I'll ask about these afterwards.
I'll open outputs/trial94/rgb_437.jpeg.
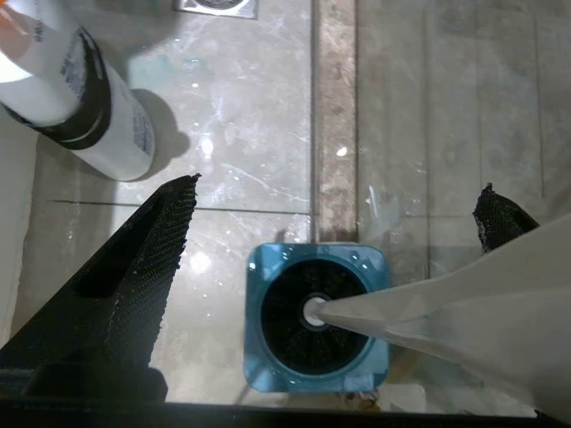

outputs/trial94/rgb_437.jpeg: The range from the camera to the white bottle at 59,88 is 236 millimeters.
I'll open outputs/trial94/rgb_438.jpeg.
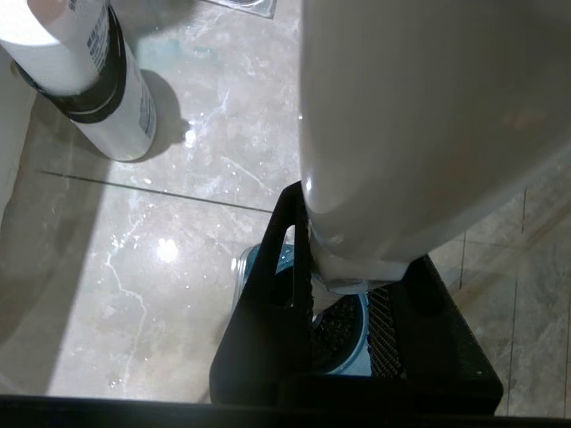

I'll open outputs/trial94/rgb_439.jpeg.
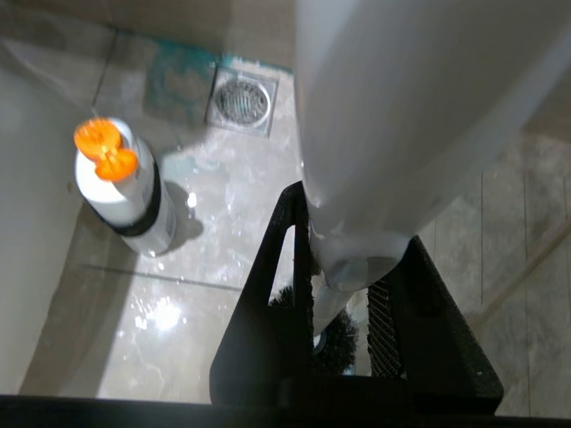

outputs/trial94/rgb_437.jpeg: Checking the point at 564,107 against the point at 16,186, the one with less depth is the point at 16,186.
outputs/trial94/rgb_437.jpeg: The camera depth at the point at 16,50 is 206 millimeters.
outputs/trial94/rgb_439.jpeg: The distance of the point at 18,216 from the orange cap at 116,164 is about 203 millimeters.
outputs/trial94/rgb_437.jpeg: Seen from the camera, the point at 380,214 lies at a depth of 409 millimeters.
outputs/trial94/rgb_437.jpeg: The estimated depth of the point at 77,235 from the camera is 418 millimeters.
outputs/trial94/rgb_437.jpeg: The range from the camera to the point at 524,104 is 462 millimeters.
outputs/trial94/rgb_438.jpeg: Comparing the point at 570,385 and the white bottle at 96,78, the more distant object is the point at 570,385.
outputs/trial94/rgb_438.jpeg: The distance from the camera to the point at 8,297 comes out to 387 millimeters.
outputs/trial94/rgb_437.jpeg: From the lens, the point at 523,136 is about 459 millimeters away.
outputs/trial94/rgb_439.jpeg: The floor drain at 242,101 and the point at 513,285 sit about 513 millimeters from each other.
